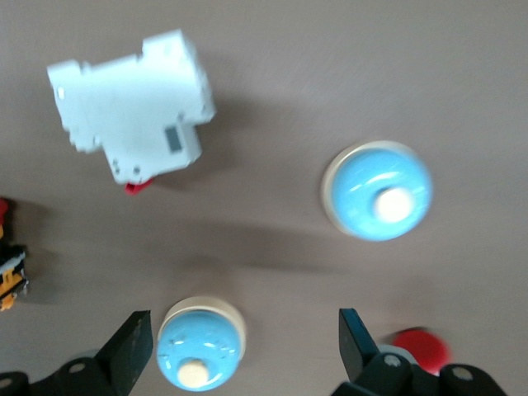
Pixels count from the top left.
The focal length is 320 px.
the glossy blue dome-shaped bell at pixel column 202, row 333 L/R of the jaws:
Left
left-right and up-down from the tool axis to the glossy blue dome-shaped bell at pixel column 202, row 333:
Left 3 centimeters, then down 4 centimeters
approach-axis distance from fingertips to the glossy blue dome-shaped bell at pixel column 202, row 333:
5 centimeters
